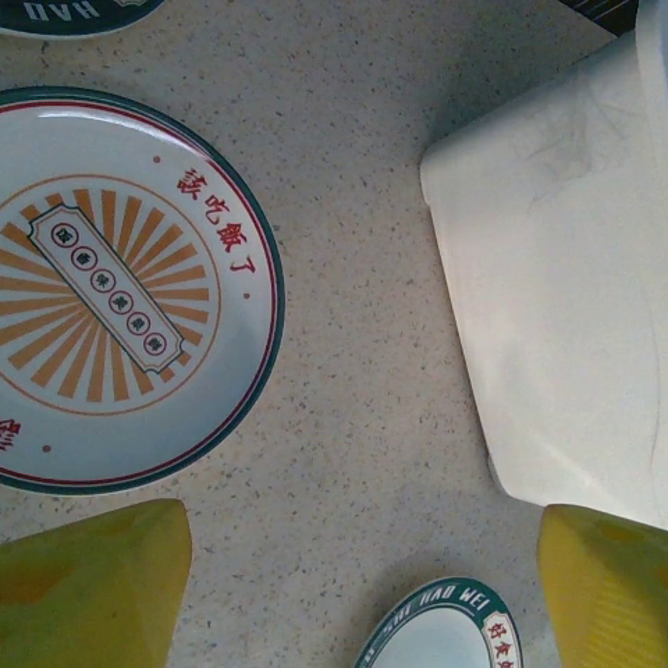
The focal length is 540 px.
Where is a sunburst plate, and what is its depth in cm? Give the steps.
Pixel: (84, 292)
Edge pixels: (96, 92), (96, 491)
Size in pixels = 491 - 92 = 399 px
True size ≈ 17.8 cm
Depth = focal length * true size / size in pixels = 540 * 17.8 / 399 = 24.1 cm
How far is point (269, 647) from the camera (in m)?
0.298
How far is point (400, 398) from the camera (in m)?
0.368
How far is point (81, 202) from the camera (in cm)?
24.7
